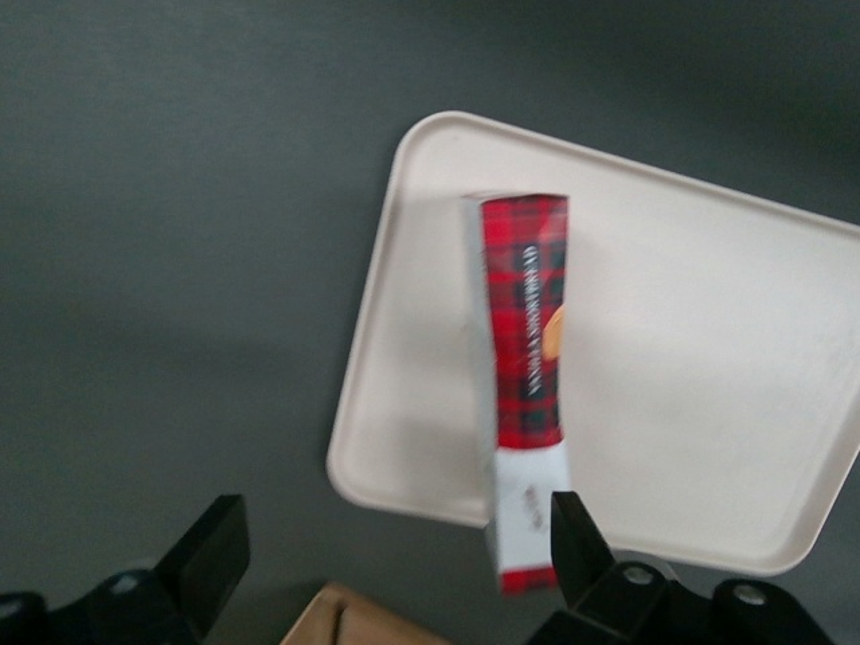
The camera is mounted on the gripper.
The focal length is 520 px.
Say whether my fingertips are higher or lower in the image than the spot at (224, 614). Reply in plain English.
The fingertips are higher in the image.
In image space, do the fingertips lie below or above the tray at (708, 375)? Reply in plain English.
The fingertips appear below the tray at (708, 375) in the photo.
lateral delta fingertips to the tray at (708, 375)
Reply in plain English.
Centering the tool tip on the tray calls for a sideways translation of 21.0 cm to the right.
